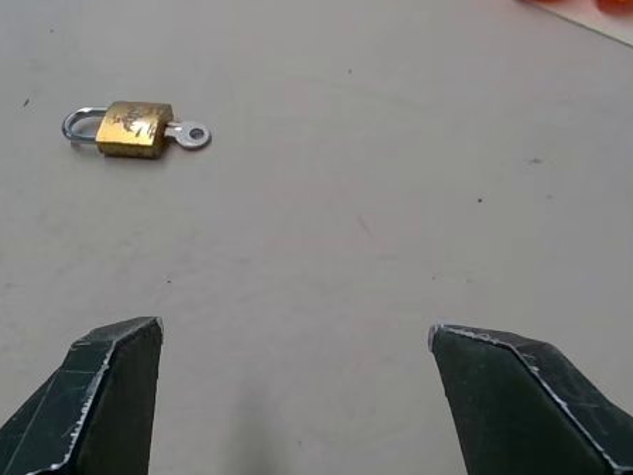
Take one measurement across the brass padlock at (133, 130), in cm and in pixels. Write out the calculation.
True span ~ 5.8 cm
Endpoints: (62, 130), (208, 130)
Span in pixels = 208 - 62 = 146 px
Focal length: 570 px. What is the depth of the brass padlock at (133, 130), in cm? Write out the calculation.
Distance from the camera = focal length * true span / span in pixels = 570 * 5.8 / 146 = 22.6 cm
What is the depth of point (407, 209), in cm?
19.0
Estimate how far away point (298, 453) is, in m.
0.147
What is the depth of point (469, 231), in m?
0.184
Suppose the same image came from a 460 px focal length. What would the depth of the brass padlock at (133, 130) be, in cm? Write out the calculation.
Distance from the camera = focal length * true span / span in pixels = 460 * 5.8 / 146 = 18.3 cm
